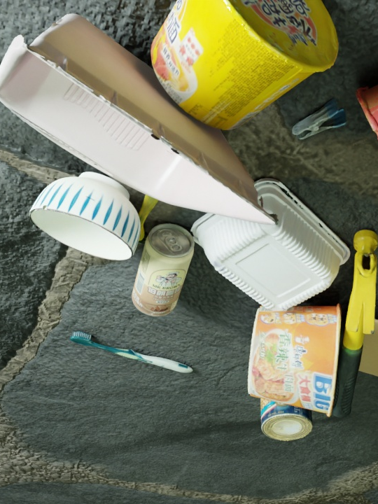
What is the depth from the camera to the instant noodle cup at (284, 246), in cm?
77.9
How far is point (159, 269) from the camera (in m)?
0.764
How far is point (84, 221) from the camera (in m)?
0.669
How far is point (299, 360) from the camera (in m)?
0.806
